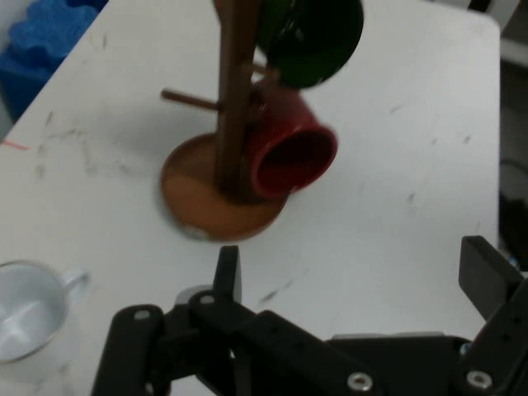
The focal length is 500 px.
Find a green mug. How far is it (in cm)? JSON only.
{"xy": [315, 37], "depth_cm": 41.2}
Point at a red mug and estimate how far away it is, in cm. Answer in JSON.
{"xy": [289, 154], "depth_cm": 54.6}
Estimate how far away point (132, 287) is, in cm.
49.5
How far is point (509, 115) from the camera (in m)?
1.425
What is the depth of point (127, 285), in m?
0.496
